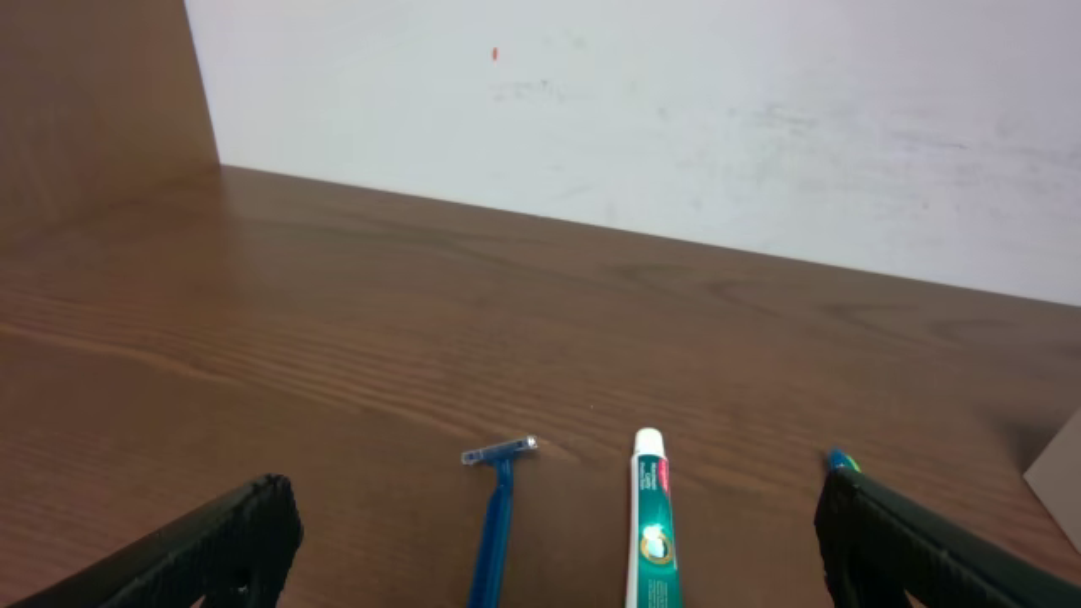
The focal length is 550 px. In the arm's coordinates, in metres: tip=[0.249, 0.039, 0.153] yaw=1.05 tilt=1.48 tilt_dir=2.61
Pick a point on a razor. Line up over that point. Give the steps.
Razor: pixel (494, 524)
Going straight down, the gripper lands: below the picture
Error right in the picture ≈ -0.007 m
Error up in the picture ≈ 0.116 m
Picture right, in the arm's axes = (cos(yaw), sin(yaw)) = (cos(1.05), sin(1.05)) = (0.498, 0.867)
Picture up, in the arm's axes = (-sin(yaw), cos(yaw)) = (-0.867, 0.498)
Move = error right × picture right + error up × picture up = -0.007 × (0.498, 0.867) + 0.116 × (-0.867, 0.498) = (-0.104, 0.052) m
Target = tip + move = (0.249, 0.039) + (-0.104, 0.052) = (0.145, 0.091) m
Distance to move = √((-0.104)² + 0.052²) = 0.116 m
Lined up already (within 0.02 m)? 0.116 ≥ 0.02, so no
